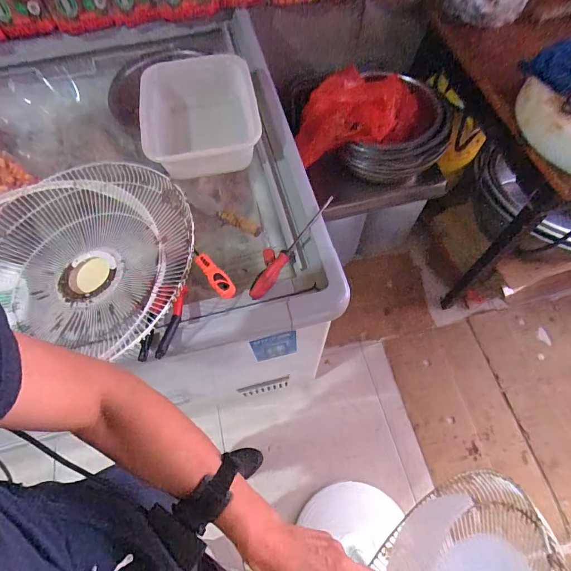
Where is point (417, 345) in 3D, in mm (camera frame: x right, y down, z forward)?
(506, 229, 1356)

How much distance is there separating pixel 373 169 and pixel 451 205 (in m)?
0.561

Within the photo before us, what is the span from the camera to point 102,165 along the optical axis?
2.320 ft

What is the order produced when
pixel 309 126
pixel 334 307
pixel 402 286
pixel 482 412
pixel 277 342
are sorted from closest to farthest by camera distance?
pixel 334 307
pixel 277 342
pixel 309 126
pixel 482 412
pixel 402 286

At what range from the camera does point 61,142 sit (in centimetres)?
102.8

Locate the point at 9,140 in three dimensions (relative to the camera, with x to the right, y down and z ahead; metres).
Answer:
(-0.784, -0.410, 1.007)

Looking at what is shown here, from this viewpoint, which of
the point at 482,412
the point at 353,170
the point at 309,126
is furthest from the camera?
the point at 482,412

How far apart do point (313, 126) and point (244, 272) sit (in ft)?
1.784

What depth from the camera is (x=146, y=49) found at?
3.311 ft

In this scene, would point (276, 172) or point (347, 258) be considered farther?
point (347, 258)

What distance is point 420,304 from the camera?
4.739 feet

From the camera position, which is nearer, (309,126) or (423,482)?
(309,126)

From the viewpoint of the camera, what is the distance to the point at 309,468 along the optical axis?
121.3cm

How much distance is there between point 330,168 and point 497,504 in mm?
919

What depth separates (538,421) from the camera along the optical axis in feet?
4.027

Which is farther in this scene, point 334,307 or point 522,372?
point 522,372

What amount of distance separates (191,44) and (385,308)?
109.2 centimetres

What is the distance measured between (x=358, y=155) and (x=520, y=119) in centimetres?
40.3

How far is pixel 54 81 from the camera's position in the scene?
3.380 feet

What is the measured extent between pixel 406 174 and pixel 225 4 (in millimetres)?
660

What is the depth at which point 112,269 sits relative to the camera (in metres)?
0.646

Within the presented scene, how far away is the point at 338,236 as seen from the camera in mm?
1294

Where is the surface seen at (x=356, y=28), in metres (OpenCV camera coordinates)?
(0.235, -0.849, 1.172)
